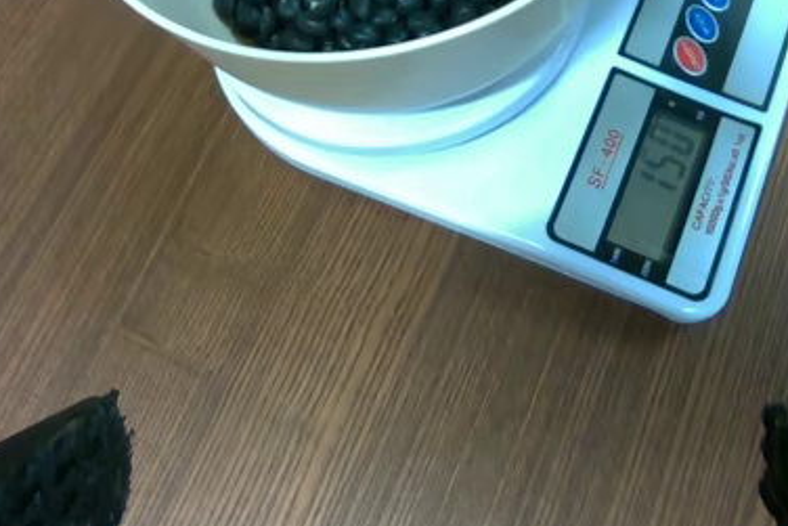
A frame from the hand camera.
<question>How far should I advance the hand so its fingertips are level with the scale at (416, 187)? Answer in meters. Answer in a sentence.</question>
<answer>Along where the gripper points, the separation between its tips and the scale at (416, 187) is 0.141 m.</answer>
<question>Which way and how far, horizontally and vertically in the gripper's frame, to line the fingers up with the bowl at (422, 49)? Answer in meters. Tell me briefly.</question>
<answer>Move the gripper 0.008 m left and 0.035 m up.</answer>
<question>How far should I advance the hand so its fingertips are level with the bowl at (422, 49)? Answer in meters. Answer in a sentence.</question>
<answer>Along where the gripper points, the separation between its tips and the bowl at (422, 49) is 0.083 m.</answer>
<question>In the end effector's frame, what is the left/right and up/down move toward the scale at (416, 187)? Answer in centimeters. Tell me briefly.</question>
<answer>The gripper should go 1.5 cm left and 2.7 cm down.</answer>
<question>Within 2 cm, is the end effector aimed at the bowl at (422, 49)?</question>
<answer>no</answer>
